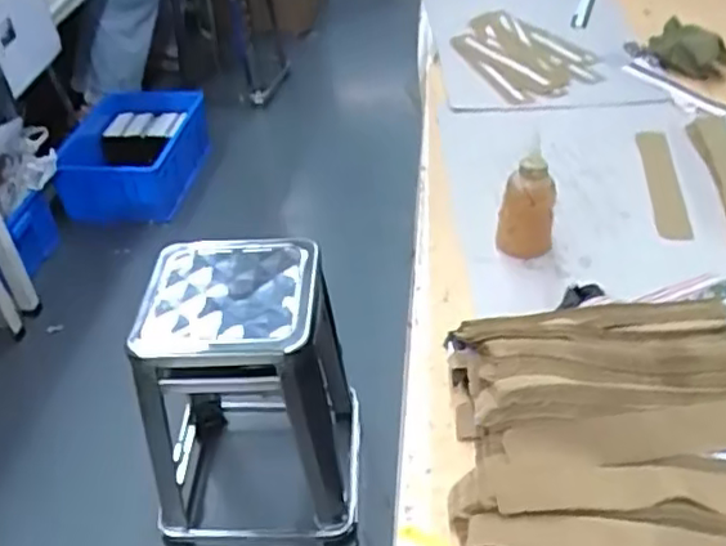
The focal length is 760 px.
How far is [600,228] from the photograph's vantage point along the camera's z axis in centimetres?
91.2

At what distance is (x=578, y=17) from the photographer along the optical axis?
1.361 meters

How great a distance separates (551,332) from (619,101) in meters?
0.561

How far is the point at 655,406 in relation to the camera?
64.1 centimetres

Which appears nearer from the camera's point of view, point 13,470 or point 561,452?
point 561,452

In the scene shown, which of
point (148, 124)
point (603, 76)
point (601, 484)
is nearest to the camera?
point (601, 484)

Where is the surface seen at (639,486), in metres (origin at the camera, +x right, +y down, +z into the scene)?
(0.222, 0.171, 0.613)

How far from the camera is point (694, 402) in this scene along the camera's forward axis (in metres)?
0.646

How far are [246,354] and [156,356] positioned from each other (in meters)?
0.140

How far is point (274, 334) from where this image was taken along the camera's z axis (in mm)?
1134

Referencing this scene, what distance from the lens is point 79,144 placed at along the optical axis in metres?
2.469

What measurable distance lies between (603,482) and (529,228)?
35.4 centimetres

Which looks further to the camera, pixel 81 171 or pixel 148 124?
pixel 148 124

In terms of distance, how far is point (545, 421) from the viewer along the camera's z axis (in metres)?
0.640

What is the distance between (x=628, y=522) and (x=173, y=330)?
77.1cm

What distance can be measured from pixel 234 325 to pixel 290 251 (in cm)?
19.1

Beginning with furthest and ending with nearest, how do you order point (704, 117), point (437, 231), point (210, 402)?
point (210, 402), point (704, 117), point (437, 231)

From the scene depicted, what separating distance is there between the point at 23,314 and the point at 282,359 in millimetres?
1058

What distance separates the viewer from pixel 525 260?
906 mm

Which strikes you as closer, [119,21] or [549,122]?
[549,122]

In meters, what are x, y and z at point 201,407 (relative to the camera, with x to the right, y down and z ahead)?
(-0.348, 0.290, 1.639)

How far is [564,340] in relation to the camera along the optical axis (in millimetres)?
717

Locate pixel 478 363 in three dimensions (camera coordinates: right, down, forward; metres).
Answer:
(0.106, 0.083, 0.700)
